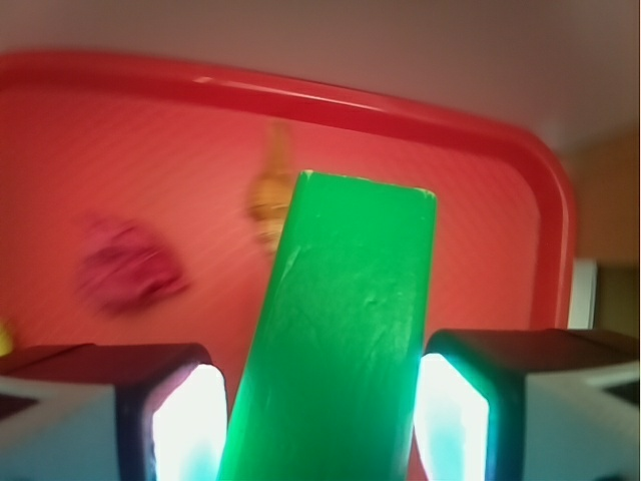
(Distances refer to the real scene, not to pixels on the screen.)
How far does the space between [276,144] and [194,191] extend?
0.056m

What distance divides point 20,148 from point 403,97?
0.228 metres

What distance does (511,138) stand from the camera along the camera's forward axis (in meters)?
0.206

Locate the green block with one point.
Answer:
(342, 332)

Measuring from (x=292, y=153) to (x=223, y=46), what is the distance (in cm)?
6.8

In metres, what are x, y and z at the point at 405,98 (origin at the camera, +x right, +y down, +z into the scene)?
(0.061, -0.089, 0.197)

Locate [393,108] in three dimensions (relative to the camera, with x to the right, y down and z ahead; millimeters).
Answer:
(54, -83, 197)

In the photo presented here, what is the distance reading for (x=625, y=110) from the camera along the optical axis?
0.167m

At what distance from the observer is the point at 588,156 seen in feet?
0.670

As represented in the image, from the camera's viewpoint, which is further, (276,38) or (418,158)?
(418,158)

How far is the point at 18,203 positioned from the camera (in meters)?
0.176

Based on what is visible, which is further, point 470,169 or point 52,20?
point 470,169

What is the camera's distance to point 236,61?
0.181 metres

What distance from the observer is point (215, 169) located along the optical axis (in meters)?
0.192

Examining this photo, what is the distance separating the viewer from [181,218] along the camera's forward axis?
0.188 meters

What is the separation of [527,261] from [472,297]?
50mm

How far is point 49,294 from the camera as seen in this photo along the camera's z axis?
177mm

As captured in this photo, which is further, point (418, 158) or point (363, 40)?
point (418, 158)
